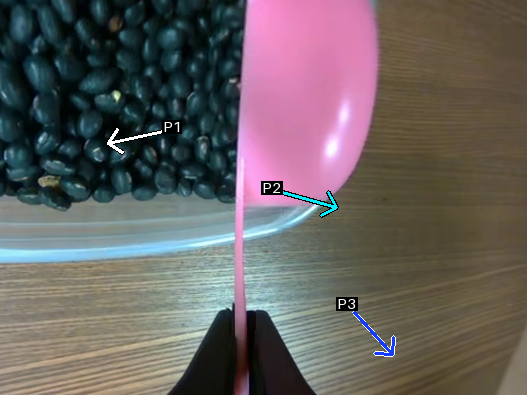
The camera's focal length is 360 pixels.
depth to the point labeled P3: 348mm
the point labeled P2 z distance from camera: 254mm
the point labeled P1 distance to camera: 127mm
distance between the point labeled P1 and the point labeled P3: 333mm
